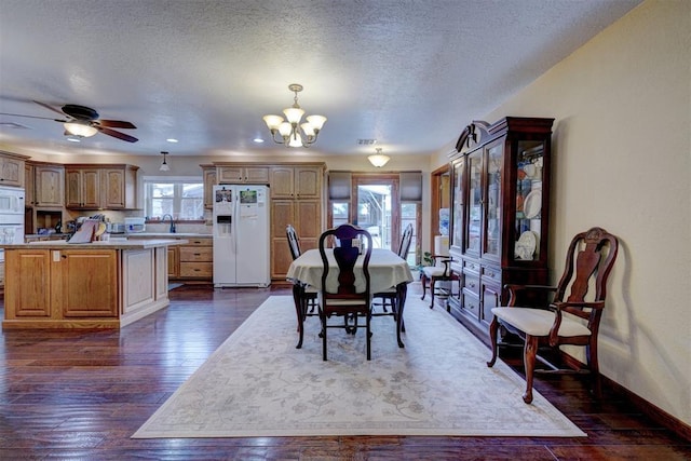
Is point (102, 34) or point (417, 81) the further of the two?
point (417, 81)

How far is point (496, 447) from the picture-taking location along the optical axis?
1.69 m

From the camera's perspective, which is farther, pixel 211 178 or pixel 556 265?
pixel 211 178

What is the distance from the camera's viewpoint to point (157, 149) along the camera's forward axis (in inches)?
239

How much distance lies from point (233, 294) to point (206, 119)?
8.80 feet

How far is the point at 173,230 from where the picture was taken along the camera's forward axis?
6672 mm

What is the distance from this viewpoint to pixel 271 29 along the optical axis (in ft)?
7.39

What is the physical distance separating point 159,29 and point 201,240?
4.43 meters

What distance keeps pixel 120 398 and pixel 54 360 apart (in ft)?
3.77

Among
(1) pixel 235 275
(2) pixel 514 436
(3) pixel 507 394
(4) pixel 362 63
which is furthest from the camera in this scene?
(1) pixel 235 275

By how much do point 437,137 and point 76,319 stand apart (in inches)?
206

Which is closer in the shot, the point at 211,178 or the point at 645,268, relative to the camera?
the point at 645,268

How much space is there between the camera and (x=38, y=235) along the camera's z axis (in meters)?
5.75

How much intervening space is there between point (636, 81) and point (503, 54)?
0.90m

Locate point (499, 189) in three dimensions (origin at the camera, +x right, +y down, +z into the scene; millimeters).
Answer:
(1365, -364, 2953)

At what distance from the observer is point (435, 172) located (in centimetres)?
640

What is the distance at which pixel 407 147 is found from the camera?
232 inches

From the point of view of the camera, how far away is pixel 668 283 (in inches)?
73.0

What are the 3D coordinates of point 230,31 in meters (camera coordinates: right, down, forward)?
(-0.79, -1.36, 2.29)

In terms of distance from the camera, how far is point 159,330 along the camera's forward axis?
138 inches

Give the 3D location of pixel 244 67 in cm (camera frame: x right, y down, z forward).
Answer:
(-85, -138, 281)

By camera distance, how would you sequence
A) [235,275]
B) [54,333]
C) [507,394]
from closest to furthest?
[507,394]
[54,333]
[235,275]

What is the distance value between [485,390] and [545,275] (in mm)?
1179
